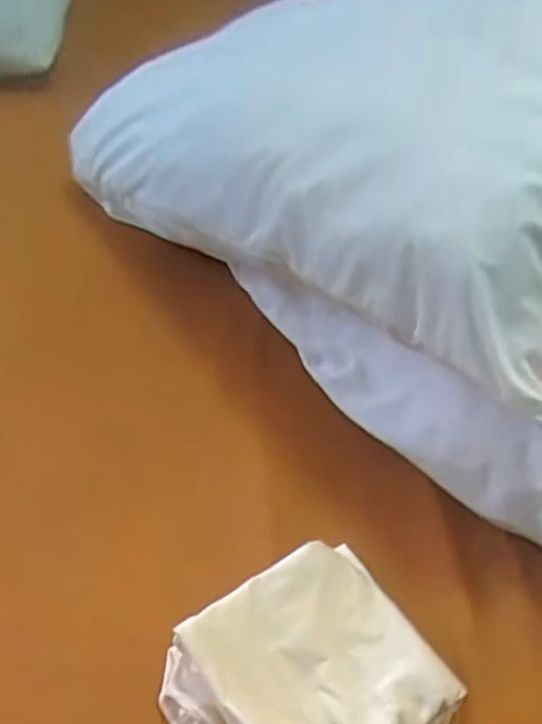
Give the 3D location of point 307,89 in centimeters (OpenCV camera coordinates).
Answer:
(3.4, -26.1, 75.1)

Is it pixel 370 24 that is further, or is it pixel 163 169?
pixel 163 169

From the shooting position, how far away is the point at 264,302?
0.85 m

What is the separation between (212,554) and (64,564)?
16.3 cm

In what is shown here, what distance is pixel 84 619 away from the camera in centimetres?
70.6

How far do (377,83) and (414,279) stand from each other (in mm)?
248

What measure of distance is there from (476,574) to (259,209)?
1.476 feet

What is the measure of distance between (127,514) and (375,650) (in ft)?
0.94

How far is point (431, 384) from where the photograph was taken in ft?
2.21

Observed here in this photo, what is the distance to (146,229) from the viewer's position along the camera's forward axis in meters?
0.91

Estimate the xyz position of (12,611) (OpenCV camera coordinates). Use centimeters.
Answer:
(-27.8, 26.6, 70.9)

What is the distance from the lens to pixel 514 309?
565 millimetres

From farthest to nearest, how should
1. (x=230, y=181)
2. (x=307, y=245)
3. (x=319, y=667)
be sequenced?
(x=230, y=181), (x=307, y=245), (x=319, y=667)

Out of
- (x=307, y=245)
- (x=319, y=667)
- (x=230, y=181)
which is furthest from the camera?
(x=230, y=181)

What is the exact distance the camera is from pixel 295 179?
777mm

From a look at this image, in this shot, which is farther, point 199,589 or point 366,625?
point 199,589

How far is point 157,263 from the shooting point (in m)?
0.85

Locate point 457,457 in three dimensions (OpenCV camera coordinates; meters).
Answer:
(0.172, 0.091, 0.661)

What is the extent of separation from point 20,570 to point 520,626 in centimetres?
50.8

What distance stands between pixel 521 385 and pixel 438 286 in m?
0.10

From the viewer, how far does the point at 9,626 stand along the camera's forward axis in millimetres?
706

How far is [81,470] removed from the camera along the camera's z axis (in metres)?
0.71

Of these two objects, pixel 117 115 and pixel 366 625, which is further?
pixel 117 115
